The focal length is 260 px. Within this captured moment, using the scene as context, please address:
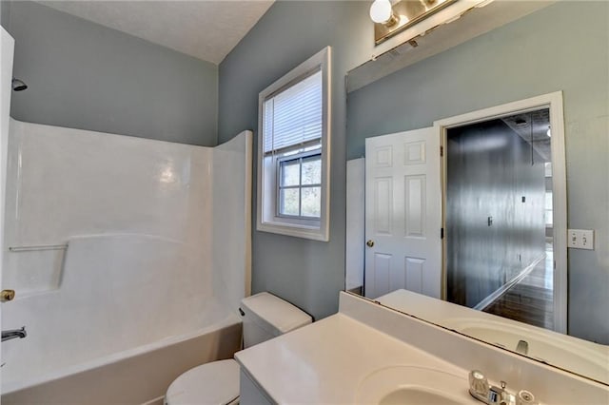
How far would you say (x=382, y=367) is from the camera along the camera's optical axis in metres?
0.75

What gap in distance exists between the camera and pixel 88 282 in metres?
1.83

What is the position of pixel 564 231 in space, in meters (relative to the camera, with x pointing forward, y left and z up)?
(0.65, -0.66, -0.07)

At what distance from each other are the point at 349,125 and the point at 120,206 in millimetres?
1877

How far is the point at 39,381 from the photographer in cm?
116

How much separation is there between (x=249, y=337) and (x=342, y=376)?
0.99 meters

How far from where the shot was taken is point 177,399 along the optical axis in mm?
1122

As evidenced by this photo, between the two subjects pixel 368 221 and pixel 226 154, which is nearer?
pixel 368 221

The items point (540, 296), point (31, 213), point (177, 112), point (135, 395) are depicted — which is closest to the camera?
point (540, 296)

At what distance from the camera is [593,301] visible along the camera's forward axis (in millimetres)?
625

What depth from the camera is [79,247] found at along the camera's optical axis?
182 centimetres

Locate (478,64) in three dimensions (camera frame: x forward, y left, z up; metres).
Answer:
(0.82, -0.56, 0.45)

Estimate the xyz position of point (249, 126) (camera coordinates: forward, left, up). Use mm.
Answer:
(2023, 433, 599)

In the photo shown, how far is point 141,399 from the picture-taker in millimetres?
1416

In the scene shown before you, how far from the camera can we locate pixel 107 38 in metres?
2.06

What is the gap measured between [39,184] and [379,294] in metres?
2.27

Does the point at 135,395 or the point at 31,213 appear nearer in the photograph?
the point at 135,395

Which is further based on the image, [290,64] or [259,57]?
[259,57]

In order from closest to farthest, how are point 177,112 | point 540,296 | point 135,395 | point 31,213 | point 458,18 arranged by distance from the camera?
point 540,296 → point 458,18 → point 135,395 → point 31,213 → point 177,112

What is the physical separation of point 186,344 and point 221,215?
1.03 metres

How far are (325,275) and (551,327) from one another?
86cm

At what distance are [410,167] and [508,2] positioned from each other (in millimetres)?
561

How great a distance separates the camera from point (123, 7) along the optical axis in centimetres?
184
